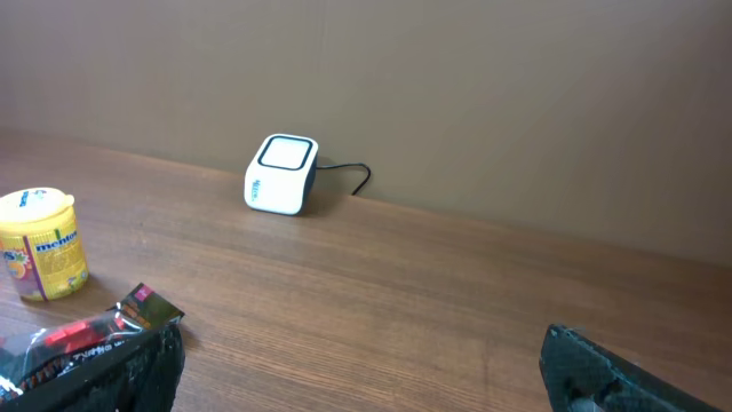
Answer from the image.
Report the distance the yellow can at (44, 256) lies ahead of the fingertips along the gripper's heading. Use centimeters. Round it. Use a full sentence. The remaining forward travel before the fingers are even with the yellow can at (44, 256) is 20 cm.
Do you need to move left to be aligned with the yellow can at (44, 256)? yes
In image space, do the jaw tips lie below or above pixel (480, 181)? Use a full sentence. The jaw tips appear below pixel (480, 181) in the picture.
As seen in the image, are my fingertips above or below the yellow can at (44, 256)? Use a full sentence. In the image, the fingertips are below the yellow can at (44, 256).
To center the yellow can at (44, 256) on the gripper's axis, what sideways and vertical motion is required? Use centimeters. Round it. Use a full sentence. The sideways and vertical offset from the gripper's axis to the yellow can at (44, 256) is 28 cm left and 10 cm down.
